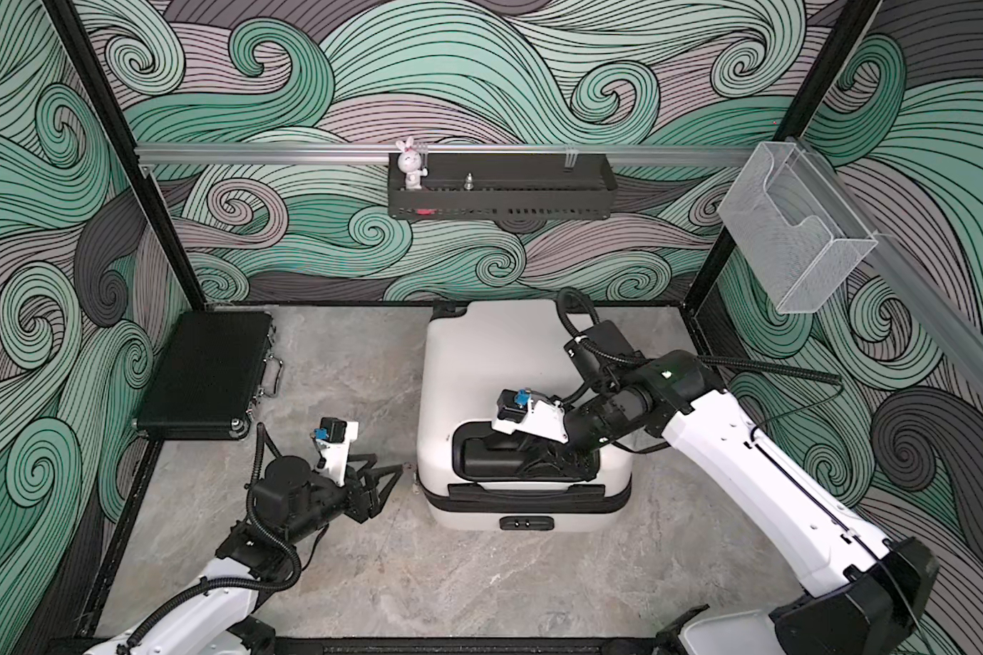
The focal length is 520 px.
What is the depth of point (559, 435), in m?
0.633
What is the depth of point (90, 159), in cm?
88.4
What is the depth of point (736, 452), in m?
0.467
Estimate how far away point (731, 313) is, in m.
1.136
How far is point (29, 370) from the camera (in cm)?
74.7
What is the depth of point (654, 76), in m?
0.882
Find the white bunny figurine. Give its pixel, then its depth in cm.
(409, 160), 89.8 cm
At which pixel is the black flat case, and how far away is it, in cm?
(209, 370), 104.9 cm
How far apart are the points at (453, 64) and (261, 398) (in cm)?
71.3
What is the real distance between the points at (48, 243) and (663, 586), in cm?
109.1
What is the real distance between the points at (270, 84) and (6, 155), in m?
0.410
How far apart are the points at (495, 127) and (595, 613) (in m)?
0.841
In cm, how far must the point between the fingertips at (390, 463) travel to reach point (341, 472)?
10.8
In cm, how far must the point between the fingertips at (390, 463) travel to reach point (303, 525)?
17.4
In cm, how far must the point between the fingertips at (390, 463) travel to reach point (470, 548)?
21.2
